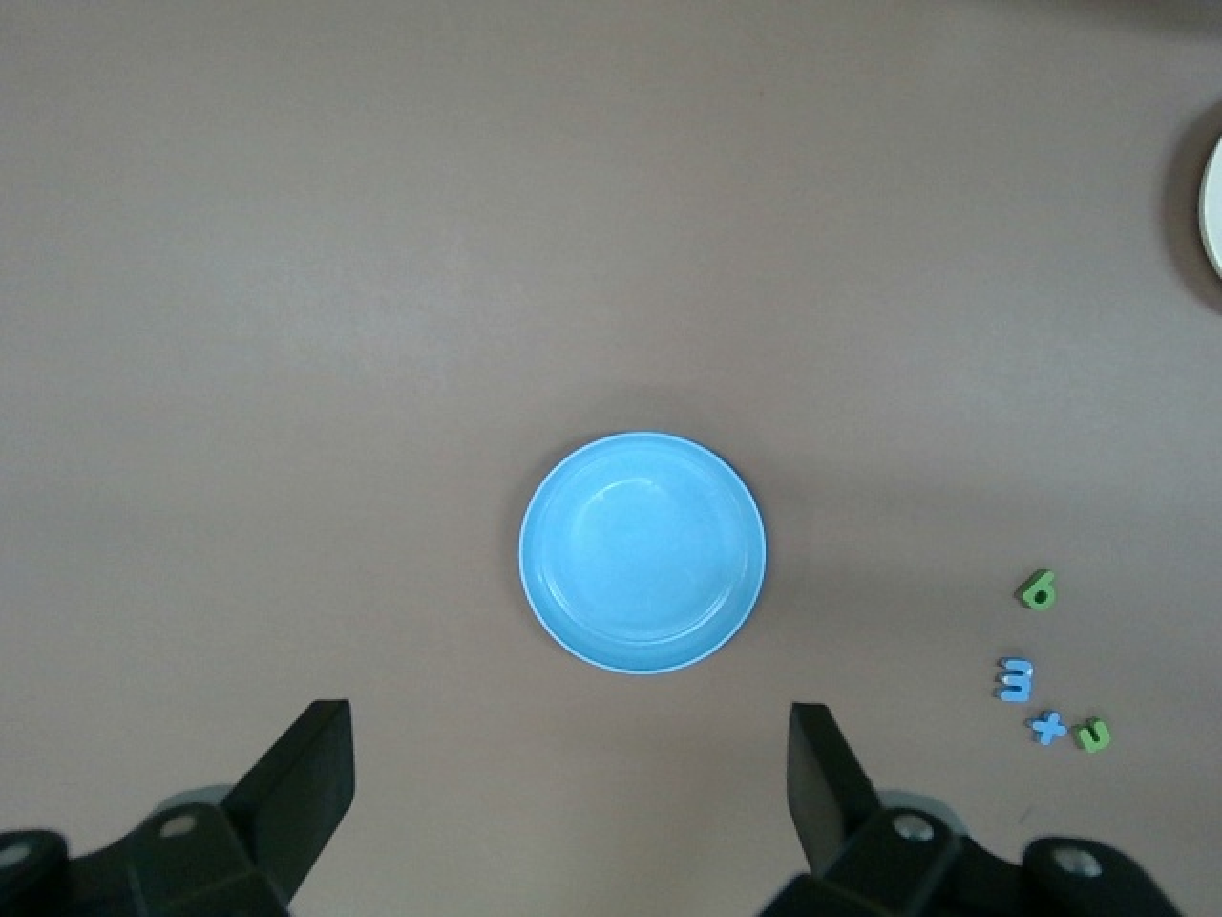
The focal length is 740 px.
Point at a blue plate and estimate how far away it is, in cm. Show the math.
Location: (642, 553)
Endpoints: (520, 553), (764, 553)
Size in pixels = 764 - 520 = 244 px
True size ≈ 19.9 cm
Distance from the camera = focal length × true size / size in pixels = 740 × 19.9 / 244 = 60.4 cm
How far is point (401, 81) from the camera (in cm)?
58.6
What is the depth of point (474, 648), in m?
0.634
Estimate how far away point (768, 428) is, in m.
0.615
